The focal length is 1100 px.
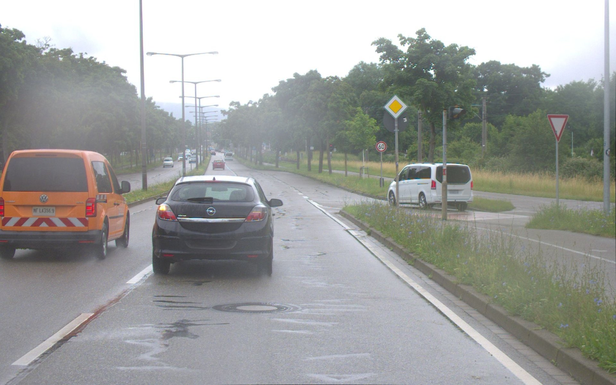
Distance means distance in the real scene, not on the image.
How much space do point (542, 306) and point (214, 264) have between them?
519cm

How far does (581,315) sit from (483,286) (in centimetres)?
380

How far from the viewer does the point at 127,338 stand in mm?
9899

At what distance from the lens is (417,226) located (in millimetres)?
21294

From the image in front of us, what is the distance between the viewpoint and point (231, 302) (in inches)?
496

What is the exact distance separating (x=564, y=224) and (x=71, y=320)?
55.2ft

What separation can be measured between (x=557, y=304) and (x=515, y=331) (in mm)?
481

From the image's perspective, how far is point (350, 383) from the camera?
26.2ft

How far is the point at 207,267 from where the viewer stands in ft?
47.4

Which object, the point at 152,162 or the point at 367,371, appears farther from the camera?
the point at 152,162

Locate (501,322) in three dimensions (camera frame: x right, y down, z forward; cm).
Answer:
(200, 136, 1122)

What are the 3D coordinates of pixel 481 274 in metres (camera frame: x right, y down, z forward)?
(2.16, 1.05, 13.52)

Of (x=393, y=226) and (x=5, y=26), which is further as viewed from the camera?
(x=5, y=26)

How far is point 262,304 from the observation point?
12297 mm

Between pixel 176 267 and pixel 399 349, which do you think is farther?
pixel 176 267

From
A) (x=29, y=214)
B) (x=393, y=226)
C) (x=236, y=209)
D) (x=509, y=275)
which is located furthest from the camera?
(x=393, y=226)

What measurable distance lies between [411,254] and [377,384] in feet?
38.5

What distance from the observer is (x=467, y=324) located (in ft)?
36.5

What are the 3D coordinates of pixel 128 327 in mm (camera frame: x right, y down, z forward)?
(-1716, 1334, 10652)

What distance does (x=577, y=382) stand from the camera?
811 centimetres

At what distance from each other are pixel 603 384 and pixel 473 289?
5623 mm

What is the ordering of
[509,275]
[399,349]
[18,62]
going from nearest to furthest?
[399,349] < [509,275] < [18,62]

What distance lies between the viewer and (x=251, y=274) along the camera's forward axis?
16.1 m
